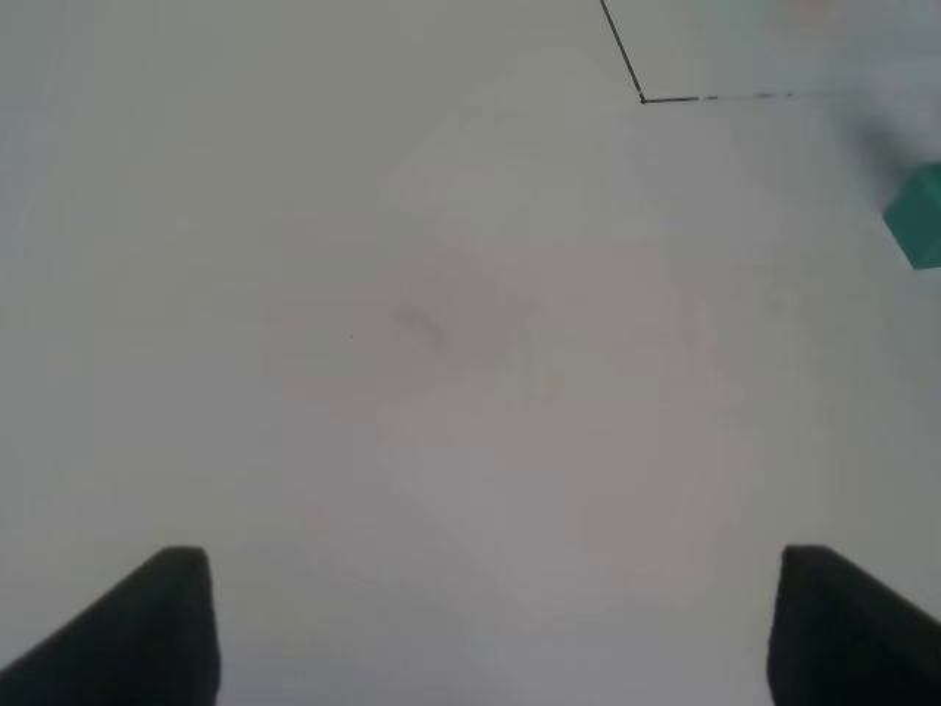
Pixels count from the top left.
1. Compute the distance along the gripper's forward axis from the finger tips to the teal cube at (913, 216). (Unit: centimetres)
35.7 centimetres.
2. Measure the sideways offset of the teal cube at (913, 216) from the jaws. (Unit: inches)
Right: 8.9 inches.
